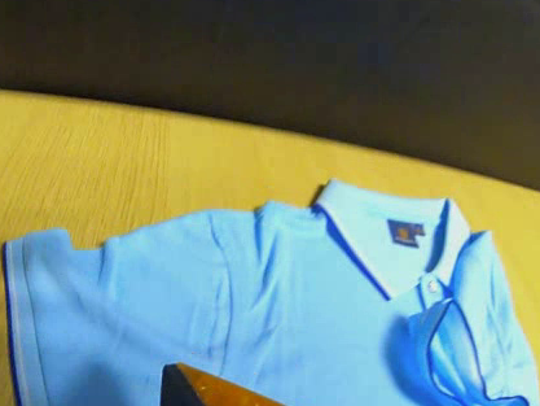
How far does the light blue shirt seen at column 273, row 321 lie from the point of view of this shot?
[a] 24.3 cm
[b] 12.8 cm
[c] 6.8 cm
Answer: [a] 24.3 cm
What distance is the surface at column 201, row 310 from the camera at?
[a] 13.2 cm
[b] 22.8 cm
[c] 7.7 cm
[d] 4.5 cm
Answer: [b] 22.8 cm
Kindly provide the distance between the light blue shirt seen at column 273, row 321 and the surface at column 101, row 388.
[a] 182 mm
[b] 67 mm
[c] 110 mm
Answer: [c] 110 mm
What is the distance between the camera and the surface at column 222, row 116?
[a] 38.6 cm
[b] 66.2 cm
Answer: [a] 38.6 cm
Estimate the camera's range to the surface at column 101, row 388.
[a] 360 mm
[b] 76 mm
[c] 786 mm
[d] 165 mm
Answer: [d] 165 mm
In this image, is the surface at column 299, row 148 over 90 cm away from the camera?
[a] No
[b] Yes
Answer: [a] No
